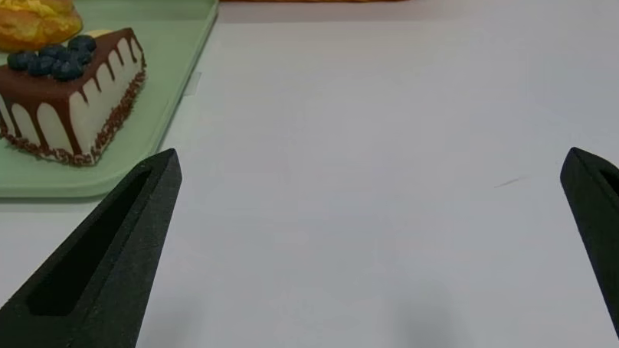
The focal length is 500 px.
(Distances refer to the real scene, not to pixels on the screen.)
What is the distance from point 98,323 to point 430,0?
43.3cm

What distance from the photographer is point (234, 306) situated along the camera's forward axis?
0.694ft

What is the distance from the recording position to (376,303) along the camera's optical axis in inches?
8.21

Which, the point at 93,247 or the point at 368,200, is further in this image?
the point at 368,200

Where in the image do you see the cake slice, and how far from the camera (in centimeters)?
(65,94), 25.4 centimeters

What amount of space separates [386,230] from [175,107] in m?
0.169

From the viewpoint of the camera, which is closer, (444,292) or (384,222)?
(444,292)

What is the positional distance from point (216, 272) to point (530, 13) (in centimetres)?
35.1

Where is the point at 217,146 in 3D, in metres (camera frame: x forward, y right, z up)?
(0.295, -0.053, 0.016)

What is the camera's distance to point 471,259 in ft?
0.734

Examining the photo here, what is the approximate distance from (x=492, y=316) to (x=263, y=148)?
0.508ft

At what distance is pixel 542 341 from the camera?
19.1 cm

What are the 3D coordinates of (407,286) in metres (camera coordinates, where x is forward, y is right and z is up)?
(0.215, 0.043, -0.049)

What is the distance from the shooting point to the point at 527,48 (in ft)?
1.219

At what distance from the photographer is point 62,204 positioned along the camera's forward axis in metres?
0.263

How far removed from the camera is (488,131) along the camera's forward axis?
0.295 m

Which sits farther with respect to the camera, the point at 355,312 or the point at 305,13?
the point at 305,13

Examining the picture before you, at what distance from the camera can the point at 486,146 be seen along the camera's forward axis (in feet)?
0.936
